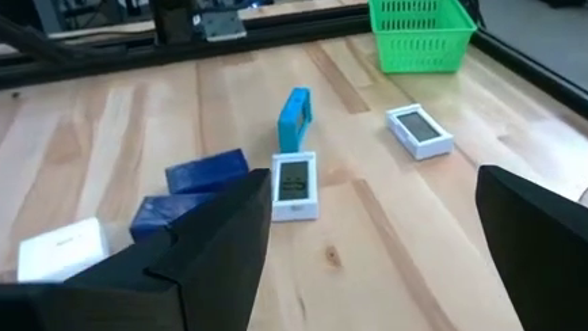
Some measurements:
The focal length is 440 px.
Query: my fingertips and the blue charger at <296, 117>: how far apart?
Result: 27.5 cm
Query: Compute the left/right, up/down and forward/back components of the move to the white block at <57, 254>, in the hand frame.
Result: 18.3 cm to the left / 11.5 cm down / 12.1 cm forward
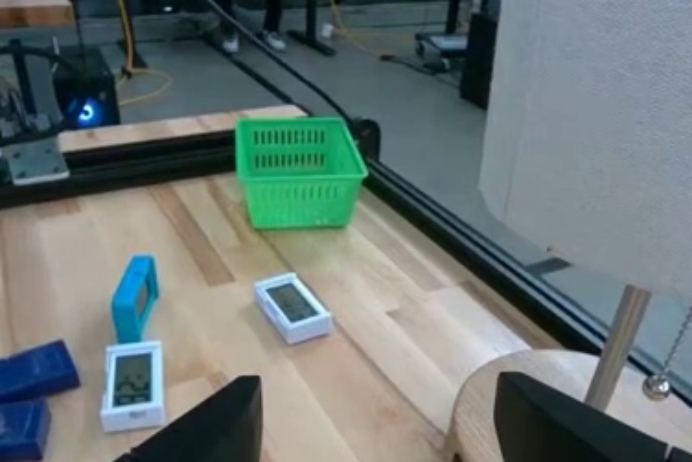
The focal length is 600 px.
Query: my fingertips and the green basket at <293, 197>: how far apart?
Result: 44.1 cm
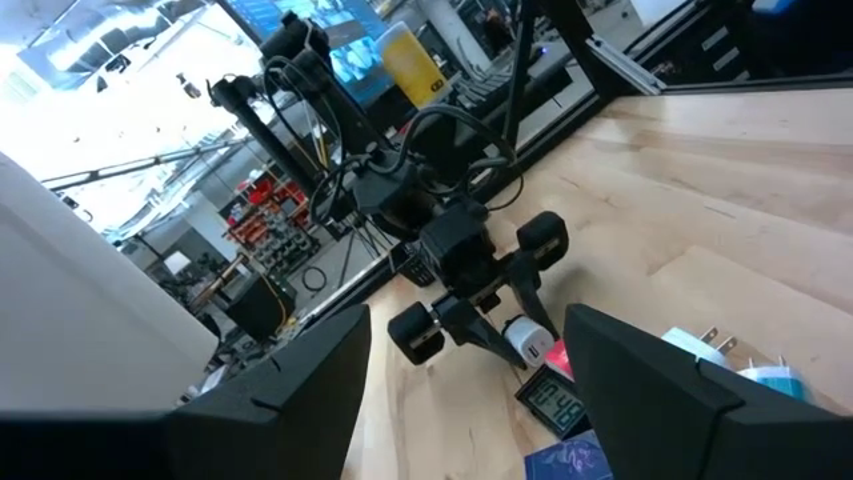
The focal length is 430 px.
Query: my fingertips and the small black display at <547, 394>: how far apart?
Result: 22.4 cm
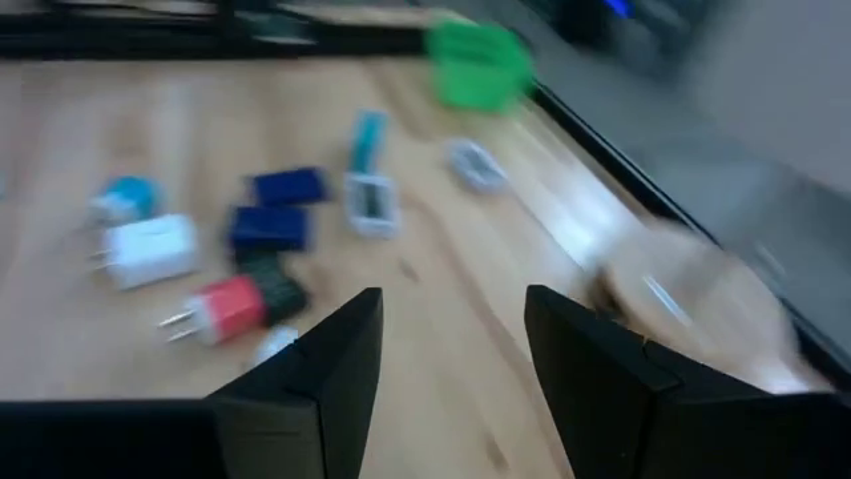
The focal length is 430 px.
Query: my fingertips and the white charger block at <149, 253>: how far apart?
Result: 25.0 cm
